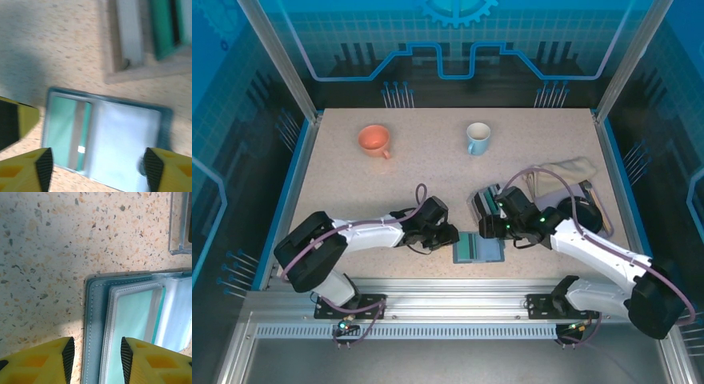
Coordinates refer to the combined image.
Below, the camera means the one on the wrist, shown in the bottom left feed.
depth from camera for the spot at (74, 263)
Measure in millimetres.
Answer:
Approximately 90 millimetres.
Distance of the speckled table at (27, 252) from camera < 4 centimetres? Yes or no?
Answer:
no
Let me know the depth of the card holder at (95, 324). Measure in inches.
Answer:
I'd say 4.1 inches.
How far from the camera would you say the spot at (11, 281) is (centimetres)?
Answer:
The camera is 7.5 centimetres from the spot at (11, 281).
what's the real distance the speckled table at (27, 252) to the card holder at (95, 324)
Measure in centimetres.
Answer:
Roughly 6.1 centimetres in a straight line.
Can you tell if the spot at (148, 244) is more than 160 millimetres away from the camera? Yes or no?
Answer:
no
